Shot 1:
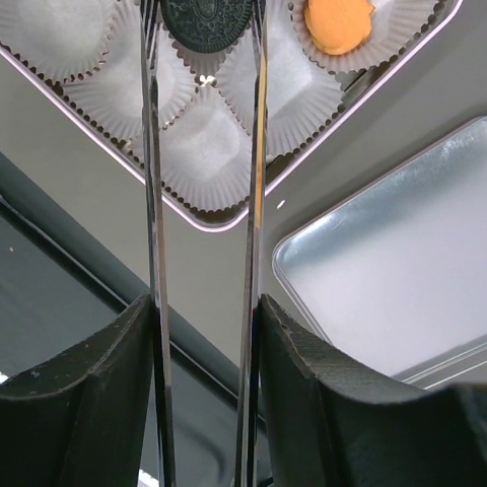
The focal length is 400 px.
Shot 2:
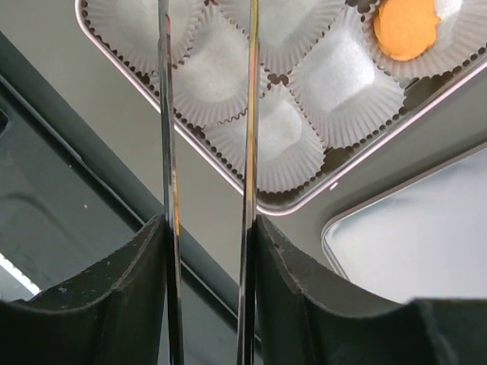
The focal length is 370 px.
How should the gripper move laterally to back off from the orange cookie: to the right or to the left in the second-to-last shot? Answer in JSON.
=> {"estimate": "left"}
